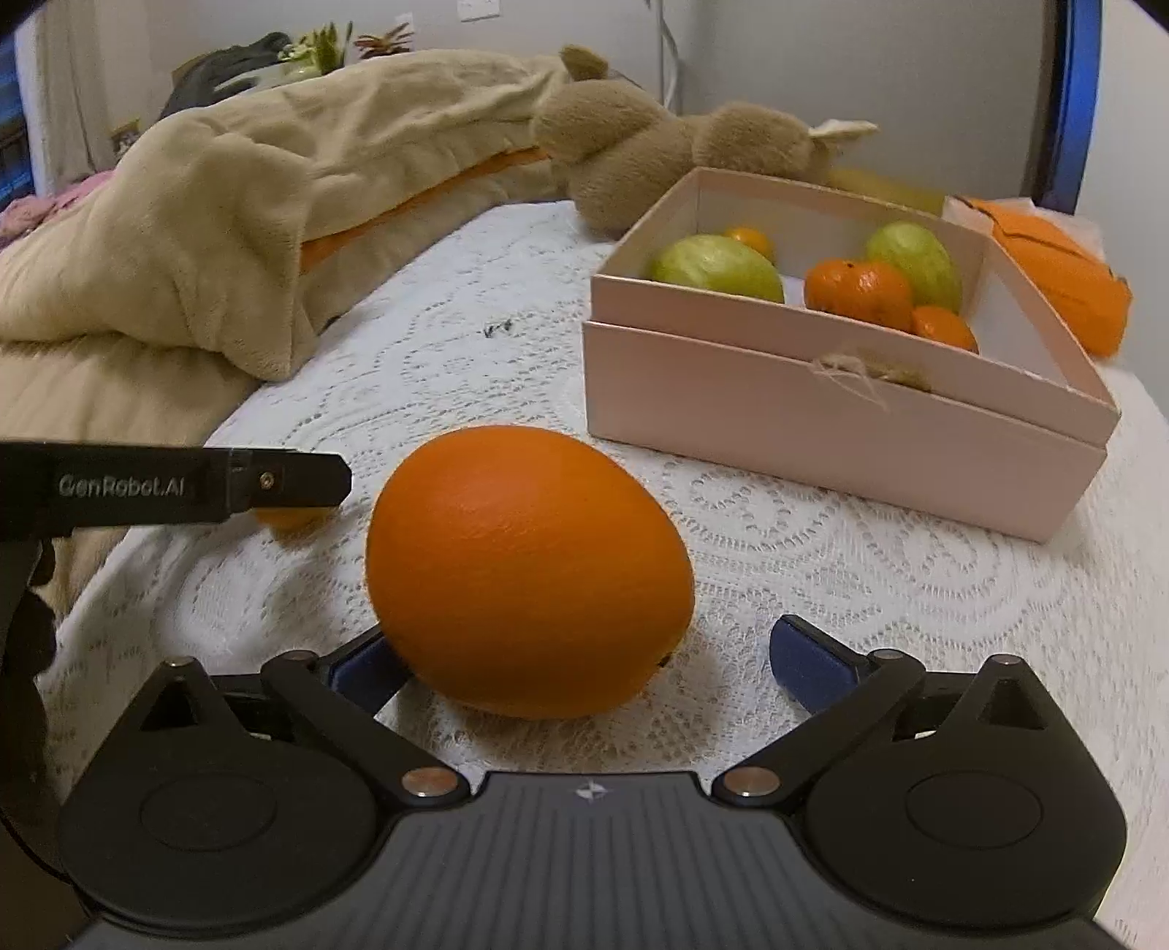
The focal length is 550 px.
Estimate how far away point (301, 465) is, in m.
0.16
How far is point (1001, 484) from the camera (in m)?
0.16
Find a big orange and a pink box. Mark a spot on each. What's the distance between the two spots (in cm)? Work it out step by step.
Big orange: pixel (529, 569), depth ≈ 9.2 cm
Pink box: pixel (839, 394), depth ≈ 16.2 cm
Offset in the image plane ≈ 10.1 cm
Depth offset = 16.2 - 9.2 = 7.0 cm
Distance = √(offset in the image plane² + depth offset²) = √(10.1² + 7.0²) = 12.3 cm
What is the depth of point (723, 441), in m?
0.20
